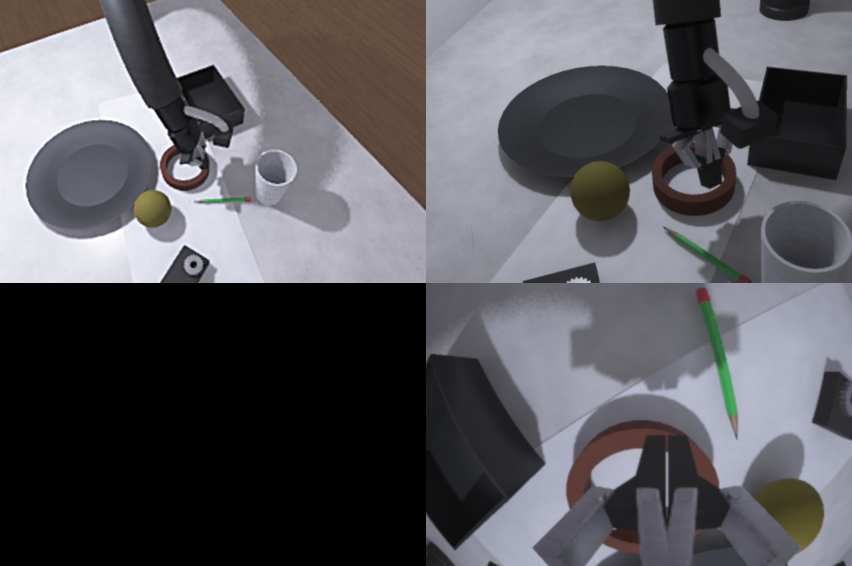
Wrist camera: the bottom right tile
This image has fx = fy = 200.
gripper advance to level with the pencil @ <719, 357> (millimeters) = 57
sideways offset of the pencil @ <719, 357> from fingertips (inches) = 1.4 to the right
